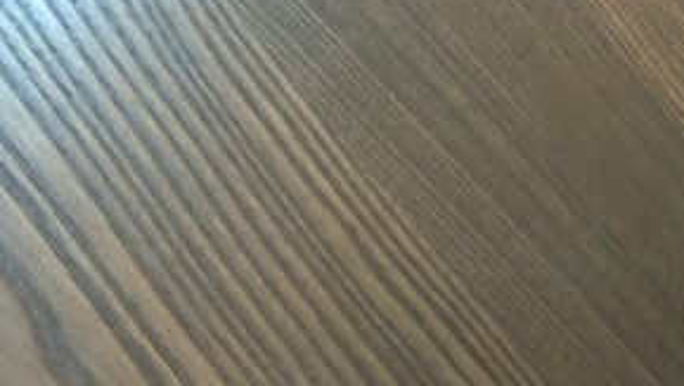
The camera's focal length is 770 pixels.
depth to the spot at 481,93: 29.5 centimetres
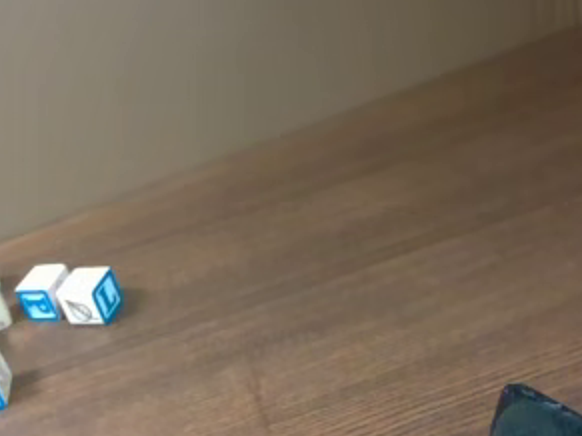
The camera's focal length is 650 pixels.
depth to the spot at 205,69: 60.2 centimetres
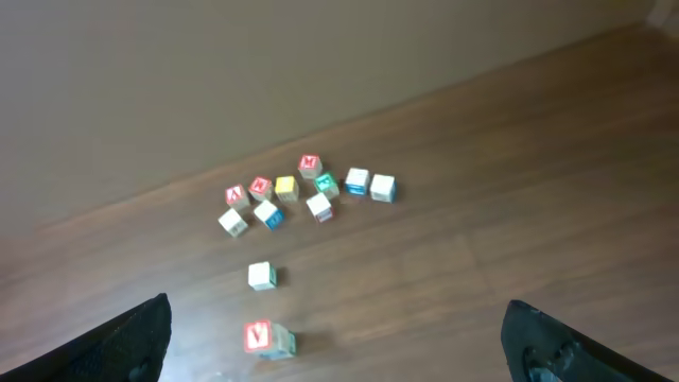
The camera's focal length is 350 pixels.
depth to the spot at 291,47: 52.2 centimetres
